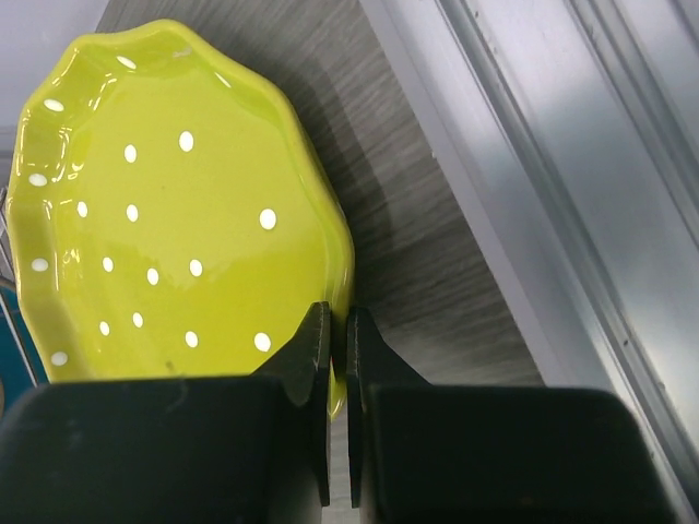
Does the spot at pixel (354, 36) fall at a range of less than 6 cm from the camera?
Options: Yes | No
No
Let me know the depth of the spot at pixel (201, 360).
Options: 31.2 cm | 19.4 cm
19.4 cm
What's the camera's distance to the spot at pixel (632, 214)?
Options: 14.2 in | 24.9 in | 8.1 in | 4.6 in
4.6 in
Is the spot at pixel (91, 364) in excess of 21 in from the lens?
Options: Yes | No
No
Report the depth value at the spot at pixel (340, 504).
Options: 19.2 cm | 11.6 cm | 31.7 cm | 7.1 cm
19.2 cm
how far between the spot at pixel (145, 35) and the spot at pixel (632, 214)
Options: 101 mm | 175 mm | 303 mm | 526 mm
175 mm
